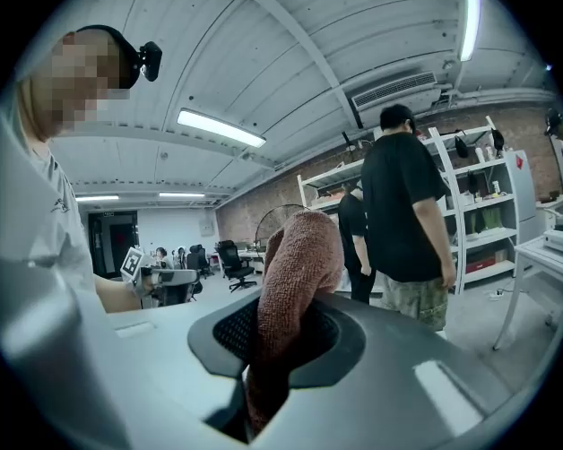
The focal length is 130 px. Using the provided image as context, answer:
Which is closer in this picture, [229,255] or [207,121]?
[207,121]

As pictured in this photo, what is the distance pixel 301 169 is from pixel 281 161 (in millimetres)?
773

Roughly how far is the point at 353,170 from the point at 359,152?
60.9cm

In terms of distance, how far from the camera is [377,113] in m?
1.38

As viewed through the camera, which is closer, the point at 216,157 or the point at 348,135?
the point at 348,135

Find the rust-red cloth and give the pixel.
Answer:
(299, 258)

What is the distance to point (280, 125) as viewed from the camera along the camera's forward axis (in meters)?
1.97

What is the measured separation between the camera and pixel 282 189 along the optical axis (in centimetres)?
321.0

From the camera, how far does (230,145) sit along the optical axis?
7.472ft

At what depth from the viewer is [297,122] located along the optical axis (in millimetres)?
1953

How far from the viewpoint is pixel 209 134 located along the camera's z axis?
180.4 centimetres

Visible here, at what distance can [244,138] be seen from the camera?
65.11 inches

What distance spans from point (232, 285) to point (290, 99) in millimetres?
3795

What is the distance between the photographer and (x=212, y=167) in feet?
9.36

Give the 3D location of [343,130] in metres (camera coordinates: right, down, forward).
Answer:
(1.266, -1.920, 2.226)

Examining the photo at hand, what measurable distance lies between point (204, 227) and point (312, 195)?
14.398 feet

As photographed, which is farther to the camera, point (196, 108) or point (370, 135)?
point (370, 135)

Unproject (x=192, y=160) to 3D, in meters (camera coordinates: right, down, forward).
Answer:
(-1.884, -1.355, 2.351)
